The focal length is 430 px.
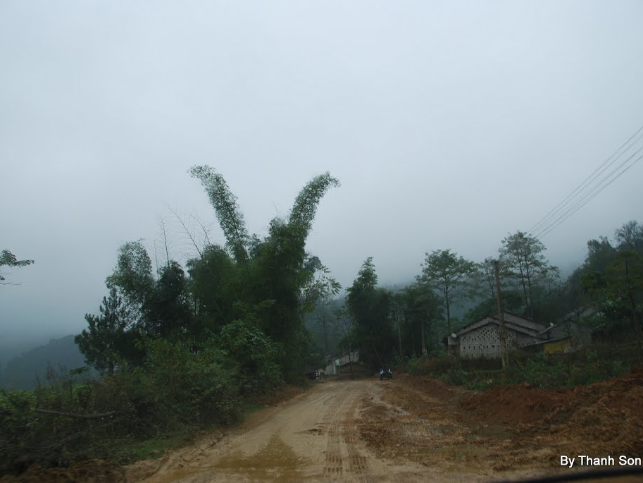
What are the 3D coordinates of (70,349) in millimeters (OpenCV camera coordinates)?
(-17191, 7408, 29047)

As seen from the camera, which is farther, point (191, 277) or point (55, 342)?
point (55, 342)

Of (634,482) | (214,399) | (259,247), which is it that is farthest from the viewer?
(259,247)

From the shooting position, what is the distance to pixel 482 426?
9073 mm

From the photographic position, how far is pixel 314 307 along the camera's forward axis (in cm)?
2301

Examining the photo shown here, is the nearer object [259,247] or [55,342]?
[259,247]

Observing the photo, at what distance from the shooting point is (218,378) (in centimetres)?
1164

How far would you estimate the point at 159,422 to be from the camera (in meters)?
9.71

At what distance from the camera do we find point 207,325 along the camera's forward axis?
21.4 m

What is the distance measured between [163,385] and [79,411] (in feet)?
10.4

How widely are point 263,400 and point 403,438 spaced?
10068 millimetres

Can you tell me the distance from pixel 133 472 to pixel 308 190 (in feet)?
51.5

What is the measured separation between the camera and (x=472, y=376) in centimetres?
2026

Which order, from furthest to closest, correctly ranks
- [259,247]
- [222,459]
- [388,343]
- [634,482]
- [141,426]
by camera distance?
[388,343] > [259,247] > [141,426] > [222,459] > [634,482]

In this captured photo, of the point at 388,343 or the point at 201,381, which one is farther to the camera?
the point at 388,343

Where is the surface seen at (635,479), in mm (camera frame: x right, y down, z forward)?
(3350, 2536, 4557)

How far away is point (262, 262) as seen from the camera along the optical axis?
65.2 ft

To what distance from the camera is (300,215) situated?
20620 mm

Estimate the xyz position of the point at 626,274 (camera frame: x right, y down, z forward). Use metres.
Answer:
(11.18, 1.23, 15.67)

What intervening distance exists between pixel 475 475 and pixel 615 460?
180 centimetres

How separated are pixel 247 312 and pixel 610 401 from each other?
1431 cm

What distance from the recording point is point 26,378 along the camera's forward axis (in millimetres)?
7521

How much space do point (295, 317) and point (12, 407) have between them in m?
15.6
